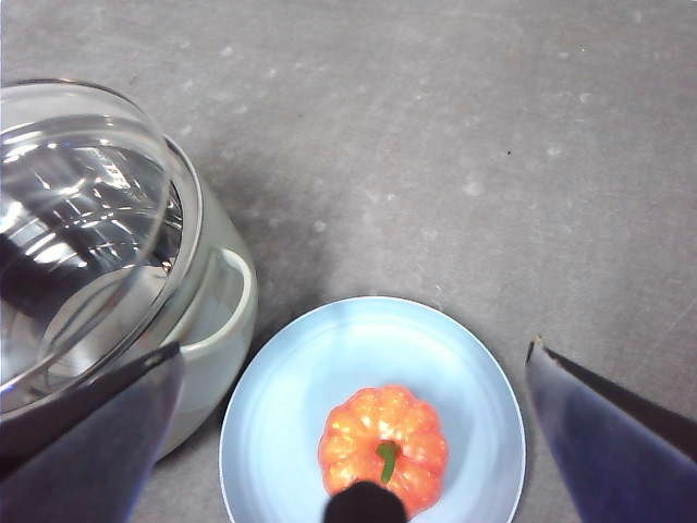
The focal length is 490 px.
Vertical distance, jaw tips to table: 23.2 cm
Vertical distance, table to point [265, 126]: 0.0 cm
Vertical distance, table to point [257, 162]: 0.0 cm
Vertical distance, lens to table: 35.8 cm
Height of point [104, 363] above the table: 14.0 cm
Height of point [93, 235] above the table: 5.9 cm
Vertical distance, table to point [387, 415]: 5.7 cm
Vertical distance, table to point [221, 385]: 4.3 cm
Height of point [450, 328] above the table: 2.2 cm
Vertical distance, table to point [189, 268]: 13.4 cm
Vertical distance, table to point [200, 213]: 13.4 cm
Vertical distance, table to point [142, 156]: 12.4 cm
